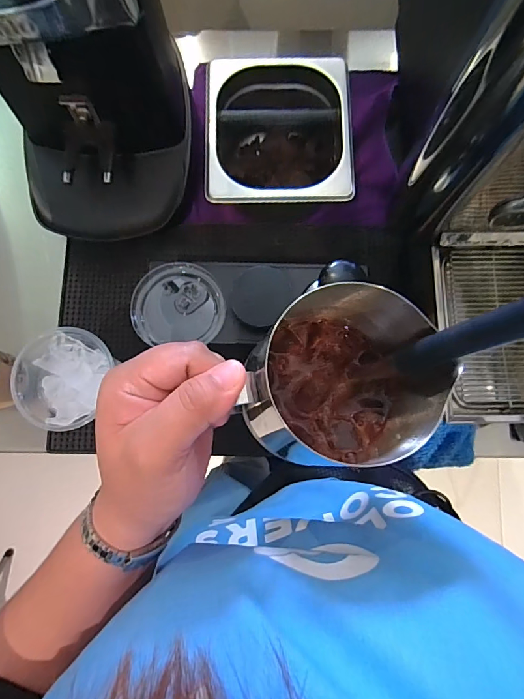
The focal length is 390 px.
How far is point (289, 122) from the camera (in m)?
0.428
